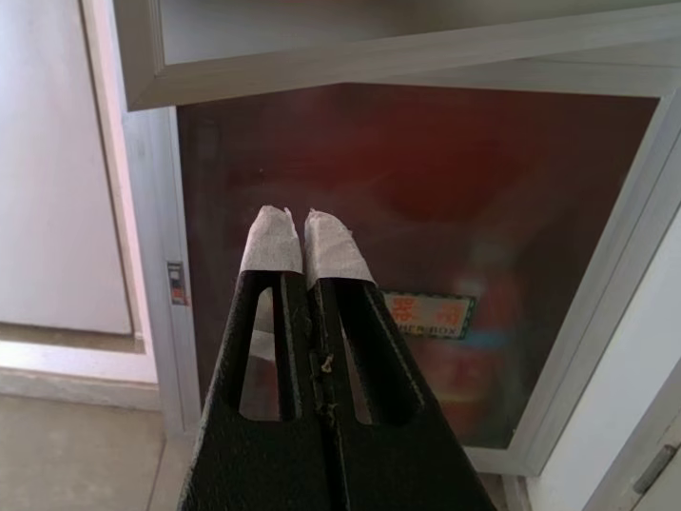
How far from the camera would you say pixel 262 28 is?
47.1 centimetres

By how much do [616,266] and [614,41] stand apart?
0.317m

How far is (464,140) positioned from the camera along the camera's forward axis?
75.8 centimetres

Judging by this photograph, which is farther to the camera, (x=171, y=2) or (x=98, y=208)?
(x=98, y=208)

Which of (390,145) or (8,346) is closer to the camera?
(390,145)

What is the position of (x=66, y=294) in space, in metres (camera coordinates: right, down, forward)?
(-0.576, 0.082, 1.219)

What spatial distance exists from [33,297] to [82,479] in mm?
398

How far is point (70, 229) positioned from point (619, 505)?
39.09 inches

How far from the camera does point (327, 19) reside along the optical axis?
490 mm

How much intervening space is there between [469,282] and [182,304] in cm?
42.6

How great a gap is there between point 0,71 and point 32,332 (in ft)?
1.994

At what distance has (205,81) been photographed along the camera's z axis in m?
0.473

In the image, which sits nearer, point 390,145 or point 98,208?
point 390,145

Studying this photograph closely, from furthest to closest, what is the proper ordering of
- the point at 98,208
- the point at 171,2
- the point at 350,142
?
the point at 98,208, the point at 350,142, the point at 171,2

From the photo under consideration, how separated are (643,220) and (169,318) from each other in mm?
665

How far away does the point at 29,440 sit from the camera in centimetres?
127.2

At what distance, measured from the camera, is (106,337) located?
129.0 cm

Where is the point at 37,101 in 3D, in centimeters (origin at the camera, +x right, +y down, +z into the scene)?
(-50.4, -25.8, 95.8)

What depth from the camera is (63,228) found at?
1.115m

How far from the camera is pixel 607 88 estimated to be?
71.6 cm

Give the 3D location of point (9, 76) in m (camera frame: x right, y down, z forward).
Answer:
(-0.539, -0.294, 0.932)

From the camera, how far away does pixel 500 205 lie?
80.8 centimetres

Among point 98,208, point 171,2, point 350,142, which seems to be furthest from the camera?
point 98,208
